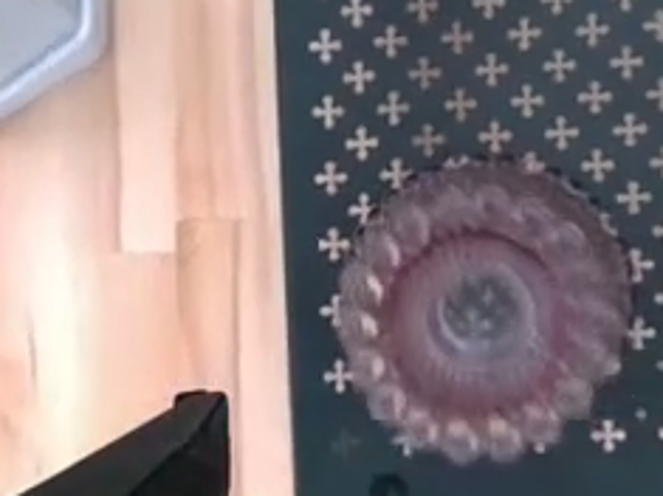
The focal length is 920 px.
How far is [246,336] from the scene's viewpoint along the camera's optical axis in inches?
14.56

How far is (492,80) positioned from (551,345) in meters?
0.104

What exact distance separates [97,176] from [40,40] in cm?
5.8

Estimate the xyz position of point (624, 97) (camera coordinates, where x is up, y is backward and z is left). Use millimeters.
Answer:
(36, -212, -70)

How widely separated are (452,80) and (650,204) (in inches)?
2.19

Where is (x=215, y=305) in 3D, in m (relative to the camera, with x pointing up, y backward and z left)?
(-0.023, -0.372, 0.045)

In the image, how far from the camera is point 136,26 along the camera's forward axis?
381 millimetres

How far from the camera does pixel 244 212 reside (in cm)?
37.1

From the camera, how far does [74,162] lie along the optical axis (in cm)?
38.5

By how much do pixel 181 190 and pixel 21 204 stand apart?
0.069 m

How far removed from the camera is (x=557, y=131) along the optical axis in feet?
0.705

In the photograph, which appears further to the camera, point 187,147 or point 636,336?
point 187,147

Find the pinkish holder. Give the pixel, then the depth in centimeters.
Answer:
(481, 311), 13.2 centimeters

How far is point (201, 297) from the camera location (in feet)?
1.226

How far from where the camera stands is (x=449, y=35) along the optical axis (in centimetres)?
22.0

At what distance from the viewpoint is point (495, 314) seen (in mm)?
132

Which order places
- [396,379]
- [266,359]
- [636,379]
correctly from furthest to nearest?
1. [266,359]
2. [636,379]
3. [396,379]

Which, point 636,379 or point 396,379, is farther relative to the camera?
point 636,379
